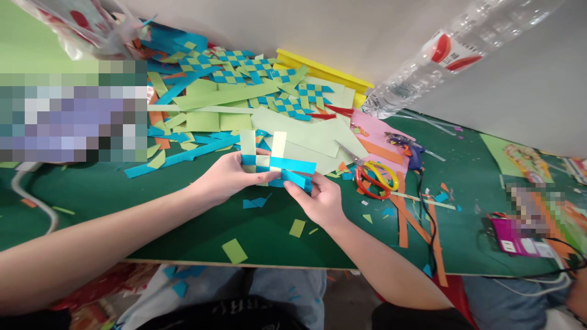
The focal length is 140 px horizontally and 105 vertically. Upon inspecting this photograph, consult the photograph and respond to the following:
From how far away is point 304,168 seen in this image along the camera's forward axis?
0.614ft

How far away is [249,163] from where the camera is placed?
0.657ft

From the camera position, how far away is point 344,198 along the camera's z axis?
0.288 metres

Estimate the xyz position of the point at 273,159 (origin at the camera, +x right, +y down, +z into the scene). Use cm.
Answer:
(-3.2, -1.2, 19.9)

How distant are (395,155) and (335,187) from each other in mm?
283

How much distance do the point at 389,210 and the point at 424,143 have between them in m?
0.310

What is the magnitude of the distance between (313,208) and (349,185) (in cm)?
14.4

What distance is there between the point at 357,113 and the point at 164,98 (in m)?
0.437

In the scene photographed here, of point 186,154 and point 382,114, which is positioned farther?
point 382,114

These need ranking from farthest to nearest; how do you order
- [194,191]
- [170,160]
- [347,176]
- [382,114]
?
[382,114], [347,176], [170,160], [194,191]

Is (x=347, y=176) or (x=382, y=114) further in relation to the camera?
(x=382, y=114)

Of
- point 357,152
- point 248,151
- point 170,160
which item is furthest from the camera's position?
point 357,152

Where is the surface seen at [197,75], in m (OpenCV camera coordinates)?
(-0.202, -0.245, 0.293)

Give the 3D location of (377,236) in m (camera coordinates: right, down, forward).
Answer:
(0.156, 0.178, 0.276)

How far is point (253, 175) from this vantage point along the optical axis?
0.577ft

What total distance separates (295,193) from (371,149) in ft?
0.894

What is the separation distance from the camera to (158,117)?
257 mm

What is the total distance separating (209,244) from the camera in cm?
20.5

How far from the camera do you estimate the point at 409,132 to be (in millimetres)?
436

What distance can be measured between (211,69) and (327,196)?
1.352 ft

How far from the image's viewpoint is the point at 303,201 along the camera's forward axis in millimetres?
188

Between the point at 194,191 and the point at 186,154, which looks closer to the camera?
the point at 194,191

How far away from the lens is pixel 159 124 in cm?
25.3
